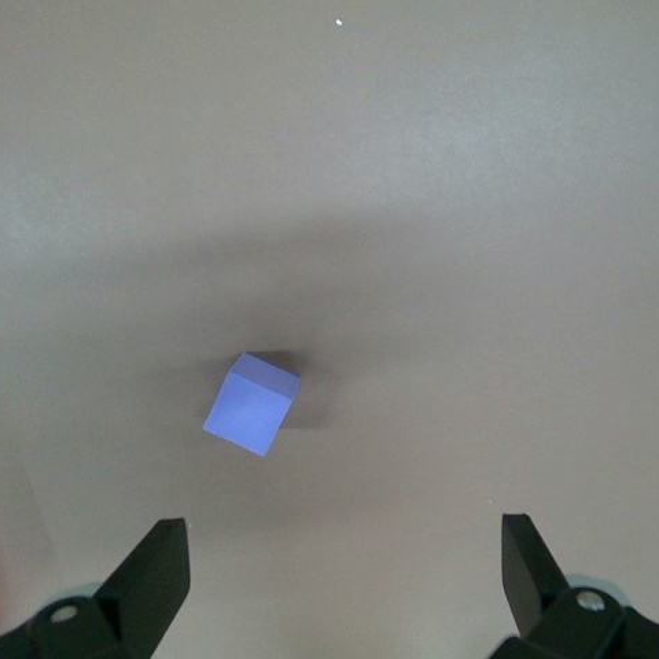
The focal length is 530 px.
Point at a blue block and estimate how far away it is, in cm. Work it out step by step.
Location: (257, 394)
Edges: (234, 442), (271, 364)
Span in pixels = √((271 − 234)² + (442 − 364)²) = 86 px
Actual span ≈ 7.8 cm
Depth = focal length × actual span ÷ span in pixels = 530 × 7.8 ÷ 86 = 48.1 cm
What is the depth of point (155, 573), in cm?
12.6
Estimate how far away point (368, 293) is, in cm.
49.4
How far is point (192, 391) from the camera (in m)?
0.516
